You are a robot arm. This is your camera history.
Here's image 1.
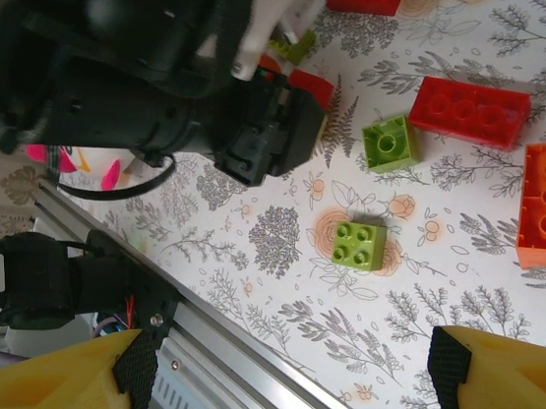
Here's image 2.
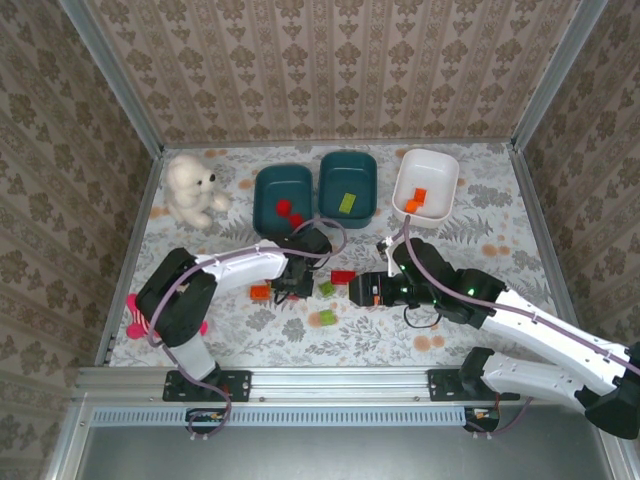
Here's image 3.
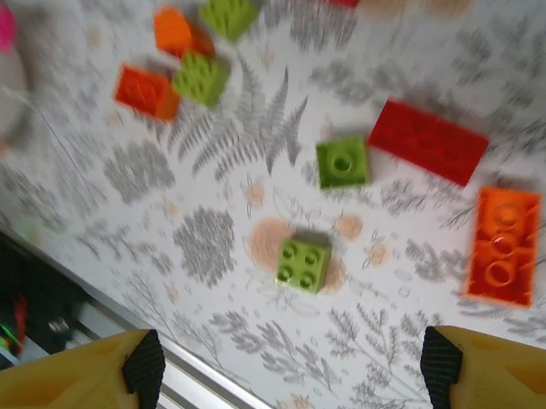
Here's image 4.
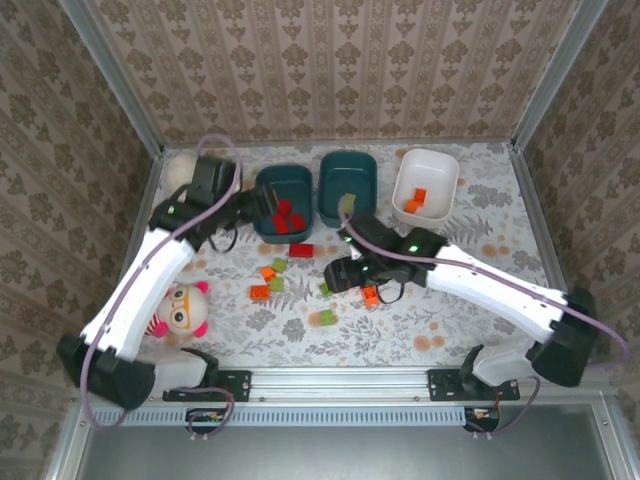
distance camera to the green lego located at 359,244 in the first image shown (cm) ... 26.8
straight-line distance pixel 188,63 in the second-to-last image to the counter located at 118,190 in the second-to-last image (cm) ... 13.1
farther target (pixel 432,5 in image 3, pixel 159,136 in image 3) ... pixel 159,136 in image 3
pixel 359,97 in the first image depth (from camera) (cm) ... 30.1
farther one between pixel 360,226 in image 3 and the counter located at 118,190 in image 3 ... counter located at 118,190 in image 3
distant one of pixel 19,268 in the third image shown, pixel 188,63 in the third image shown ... pixel 19,268 in the third image shown
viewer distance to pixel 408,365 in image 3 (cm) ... 25.4
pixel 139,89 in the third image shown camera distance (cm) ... 30.3
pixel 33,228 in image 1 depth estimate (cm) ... 66.4
